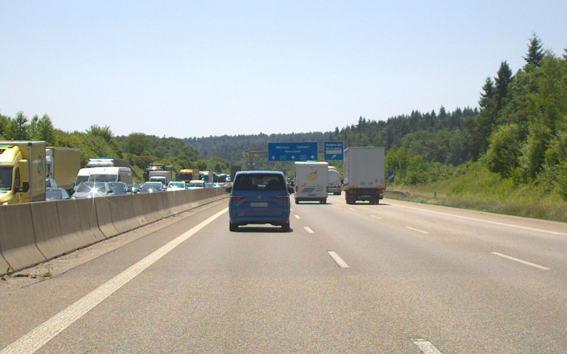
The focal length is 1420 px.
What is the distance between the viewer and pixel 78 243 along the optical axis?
30.0 meters

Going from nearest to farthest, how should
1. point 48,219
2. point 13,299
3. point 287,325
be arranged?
point 287,325 < point 13,299 < point 48,219

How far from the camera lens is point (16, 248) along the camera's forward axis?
23.5 meters

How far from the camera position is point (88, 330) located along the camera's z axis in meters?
14.2

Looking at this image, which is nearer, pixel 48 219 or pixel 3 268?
pixel 3 268

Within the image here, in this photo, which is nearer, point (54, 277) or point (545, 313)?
point (545, 313)

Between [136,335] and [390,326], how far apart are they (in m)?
2.67

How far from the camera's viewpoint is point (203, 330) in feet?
46.6

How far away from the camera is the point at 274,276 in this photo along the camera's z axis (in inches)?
868

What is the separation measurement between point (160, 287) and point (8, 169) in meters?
25.9

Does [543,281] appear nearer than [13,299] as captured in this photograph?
No

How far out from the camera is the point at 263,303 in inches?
682

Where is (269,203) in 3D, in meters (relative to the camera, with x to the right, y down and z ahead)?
(-0.42, 0.79, 41.93)

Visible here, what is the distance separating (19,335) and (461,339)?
167 inches

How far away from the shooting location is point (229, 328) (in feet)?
47.3

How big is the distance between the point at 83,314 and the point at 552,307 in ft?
18.1

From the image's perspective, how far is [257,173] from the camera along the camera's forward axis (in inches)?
1655

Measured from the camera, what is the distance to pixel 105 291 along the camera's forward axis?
18890mm

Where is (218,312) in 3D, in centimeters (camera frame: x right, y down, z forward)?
(-74, 153, 1613)

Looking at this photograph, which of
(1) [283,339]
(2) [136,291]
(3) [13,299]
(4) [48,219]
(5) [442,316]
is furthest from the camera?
(4) [48,219]

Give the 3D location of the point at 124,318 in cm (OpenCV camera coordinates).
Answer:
(-173, 154, 1544)

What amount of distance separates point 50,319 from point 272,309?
2700mm

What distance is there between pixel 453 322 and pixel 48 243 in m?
13.2
